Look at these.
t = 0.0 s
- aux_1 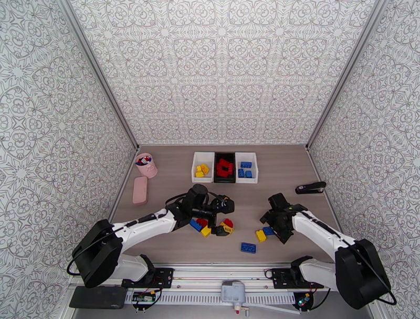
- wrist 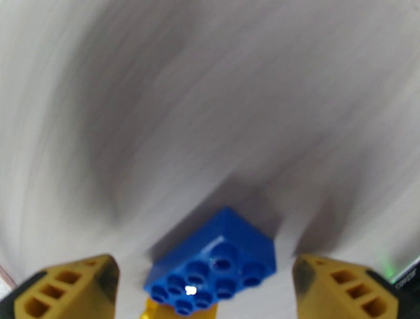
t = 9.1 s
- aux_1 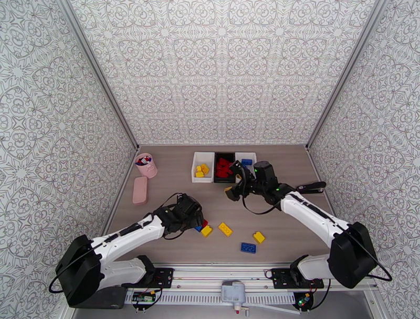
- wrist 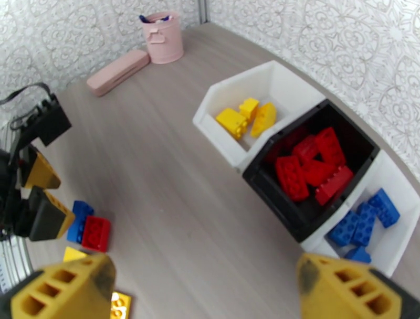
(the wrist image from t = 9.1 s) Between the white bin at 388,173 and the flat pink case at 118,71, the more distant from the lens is the flat pink case.
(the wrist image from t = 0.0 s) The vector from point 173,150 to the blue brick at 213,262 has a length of 0.043 m.
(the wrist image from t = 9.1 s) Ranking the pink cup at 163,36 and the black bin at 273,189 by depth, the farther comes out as the pink cup.
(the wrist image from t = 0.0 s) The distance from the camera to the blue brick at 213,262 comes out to 0.072 m.
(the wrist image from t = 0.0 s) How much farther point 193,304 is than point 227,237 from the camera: 0.020 m.
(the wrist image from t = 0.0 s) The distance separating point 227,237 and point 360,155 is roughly 0.060 m.
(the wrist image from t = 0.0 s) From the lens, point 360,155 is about 0.069 m away.
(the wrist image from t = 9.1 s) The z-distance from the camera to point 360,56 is 0.321 m.
